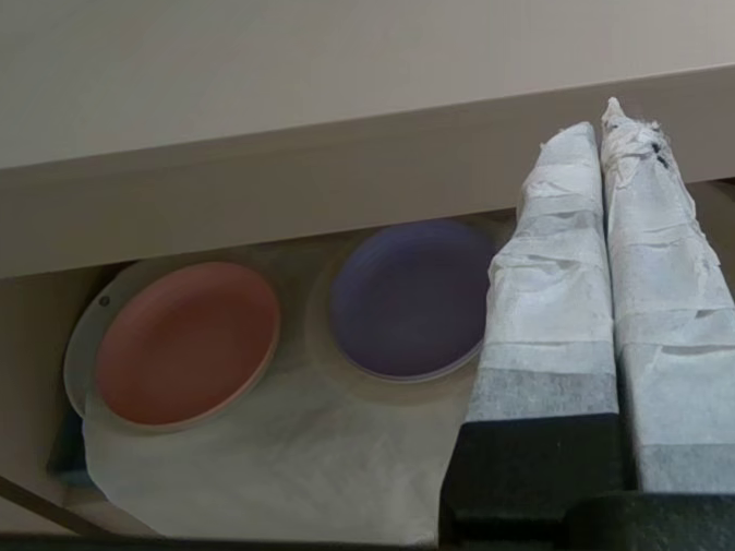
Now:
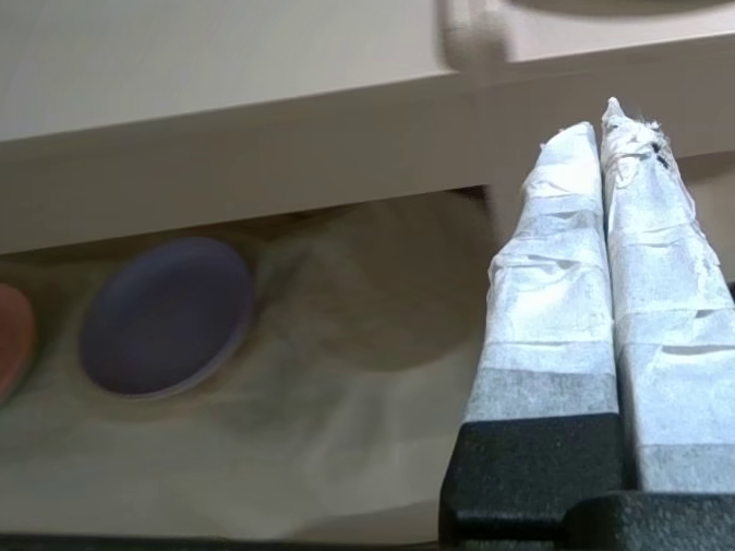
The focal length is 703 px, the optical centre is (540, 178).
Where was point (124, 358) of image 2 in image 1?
[378, 339]
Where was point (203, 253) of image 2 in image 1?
[439, 234]
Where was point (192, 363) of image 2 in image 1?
[452, 345]
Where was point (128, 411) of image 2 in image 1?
[393, 394]
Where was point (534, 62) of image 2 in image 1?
out of view
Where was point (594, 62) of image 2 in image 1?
out of view
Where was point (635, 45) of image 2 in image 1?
out of view
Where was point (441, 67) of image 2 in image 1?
out of view
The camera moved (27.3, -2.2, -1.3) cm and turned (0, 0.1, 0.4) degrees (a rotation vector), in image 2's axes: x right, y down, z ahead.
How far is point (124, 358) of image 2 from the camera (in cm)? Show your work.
In image 1: (378, 339)
Lens distortion: small
Without the rotation = (378, 339) rotated by (0, -0.1, -0.4) degrees = (378, 340)
Disparity in x = 378 − 124 = 254 px
Pixels from centre = 378 − 540 = -162 px
Depth = (focal length × move right − pixels from centre × move ahead) / disparity = (703 × 27.3 − (-162) × (-1.3)) / 254 = (19191.9 − 210.6) / 254 = 18981.3 / 254 = 74.7 cm
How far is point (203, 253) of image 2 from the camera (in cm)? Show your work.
In image 1: (439, 234)
Lens distortion: small
Without the rotation = (439, 234) rotated by (0, -0.1, -0.4) degrees = (438, 235)
Disparity in x = 438 − 203 = 235 px
Pixels from centre = 438 − 540 = -102 px
Depth = (focal length × move right − pixels from centre × move ahead) / disparity = (703 × 27.3 − (-102) × (-1.3)) / 235 = (19191.9 − 132.6) / 235 = 19059.3 / 235 = 81.1 cm
